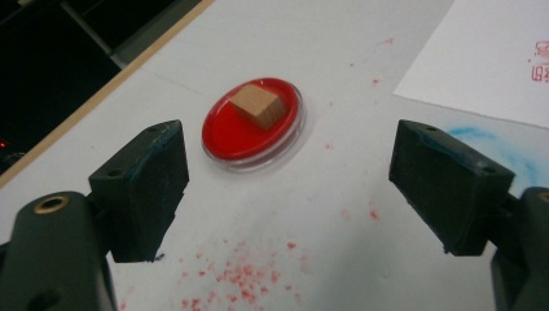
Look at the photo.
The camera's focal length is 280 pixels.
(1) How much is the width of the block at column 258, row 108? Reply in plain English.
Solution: The physical width of the block at column 258, row 108 comes out to 21 mm.
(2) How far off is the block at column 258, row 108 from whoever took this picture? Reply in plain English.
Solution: In this image, the depth of the block at column 258, row 108 is roughly 179 mm.
